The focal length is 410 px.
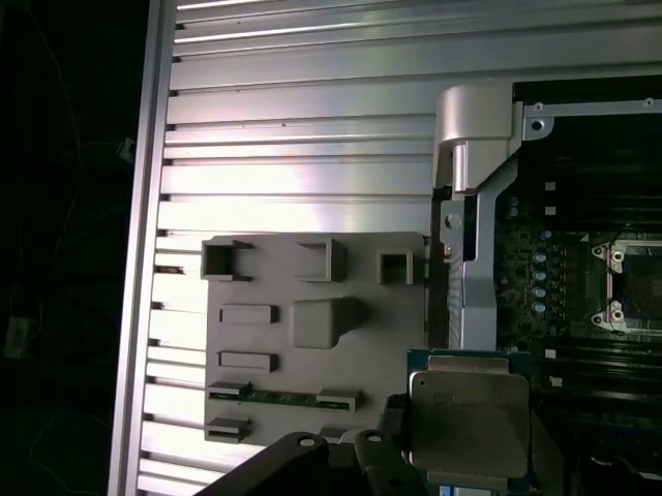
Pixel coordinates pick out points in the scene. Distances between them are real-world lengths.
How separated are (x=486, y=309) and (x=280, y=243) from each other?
0.738 feet

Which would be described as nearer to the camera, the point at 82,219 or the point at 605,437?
the point at 605,437

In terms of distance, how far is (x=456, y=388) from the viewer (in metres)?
0.162

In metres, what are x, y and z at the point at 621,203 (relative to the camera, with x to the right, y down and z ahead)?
(0.224, -0.041, 0.312)

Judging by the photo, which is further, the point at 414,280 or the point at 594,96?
the point at 414,280

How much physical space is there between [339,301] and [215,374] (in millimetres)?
180

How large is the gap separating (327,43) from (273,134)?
0.339ft

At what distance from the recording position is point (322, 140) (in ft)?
1.292

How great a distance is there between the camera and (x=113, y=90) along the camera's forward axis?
142.6cm

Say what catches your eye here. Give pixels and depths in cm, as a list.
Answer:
- cpu [472,417]: 15.8 cm
- case wall [472,134]: 21.2 cm
- grey tray [309,341]: 24.7 cm

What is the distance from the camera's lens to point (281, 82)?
1.341 feet

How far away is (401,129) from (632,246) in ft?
0.683

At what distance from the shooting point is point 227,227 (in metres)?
0.409

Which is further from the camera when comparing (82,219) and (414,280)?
(82,219)

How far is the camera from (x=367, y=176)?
1.247 ft

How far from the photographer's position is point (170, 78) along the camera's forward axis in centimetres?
43.8

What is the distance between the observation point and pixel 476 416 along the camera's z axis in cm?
15.8

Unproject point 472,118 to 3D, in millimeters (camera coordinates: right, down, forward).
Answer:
(74, -72, 213)
